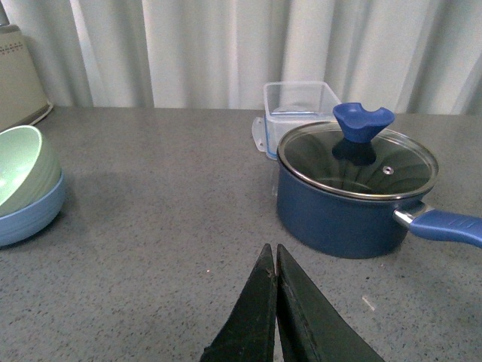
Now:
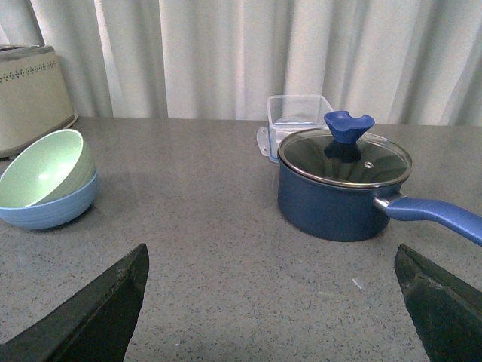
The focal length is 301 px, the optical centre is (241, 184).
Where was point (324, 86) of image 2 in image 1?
[326, 70]
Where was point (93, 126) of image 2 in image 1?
[69, 117]
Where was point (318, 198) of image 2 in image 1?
[326, 210]
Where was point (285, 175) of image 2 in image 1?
[286, 180]
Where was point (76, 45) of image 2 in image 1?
[46, 24]
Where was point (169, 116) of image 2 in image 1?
[155, 105]
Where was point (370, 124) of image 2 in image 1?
[390, 119]
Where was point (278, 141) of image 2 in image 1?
[276, 136]
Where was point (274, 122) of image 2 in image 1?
[271, 112]
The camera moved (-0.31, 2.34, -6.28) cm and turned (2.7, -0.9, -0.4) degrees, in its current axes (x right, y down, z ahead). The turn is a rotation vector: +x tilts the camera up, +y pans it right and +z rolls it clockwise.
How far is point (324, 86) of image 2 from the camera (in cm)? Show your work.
In image 1: (326, 70)
Lens distortion: small
With the camera's turn undone = (326, 70) rotated by (-2.7, 0.9, 0.4) degrees = (330, 86)
Parallax in x = 330 - 324 = 6 px, too small to triangulate
Depth by eye ≈ 72.7 cm
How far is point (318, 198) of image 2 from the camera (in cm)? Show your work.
In image 1: (326, 210)
Lens distortion: small
With the camera's turn undone = (326, 210) rotated by (-2.7, 0.9, 0.4) degrees = (331, 225)
Parallax in y = 225 - 198 = 27 px
Pixels from centre = 225 - 184 = 41 px
Depth = (focal length * move down - pixels from centre * move ahead) / parallax = (301 * 2.34 - 41 * (-6.28)) / 27 = (704.34 - (-257.48)) / 27 = 961.82 / 27 = 35.6 cm
